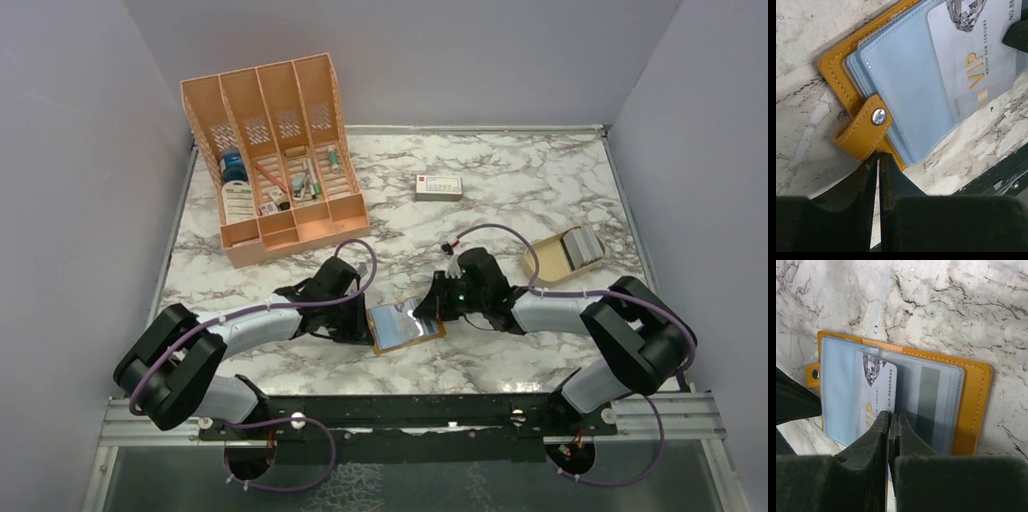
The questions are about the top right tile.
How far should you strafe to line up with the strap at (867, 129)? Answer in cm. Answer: left: 0.4 cm
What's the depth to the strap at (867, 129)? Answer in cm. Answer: 11.7 cm
